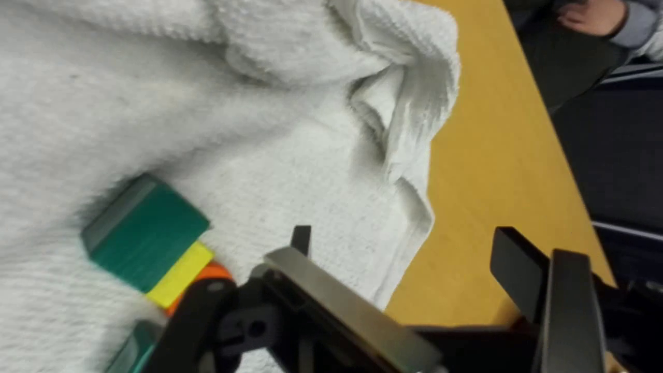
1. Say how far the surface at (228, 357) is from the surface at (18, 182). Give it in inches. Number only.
4.6
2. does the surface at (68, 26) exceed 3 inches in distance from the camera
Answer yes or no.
Yes
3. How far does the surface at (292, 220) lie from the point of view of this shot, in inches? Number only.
9.3
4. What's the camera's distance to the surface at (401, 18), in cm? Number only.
18.2
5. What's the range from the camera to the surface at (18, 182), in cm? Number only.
15.2
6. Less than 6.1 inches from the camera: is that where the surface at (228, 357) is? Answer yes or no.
Yes
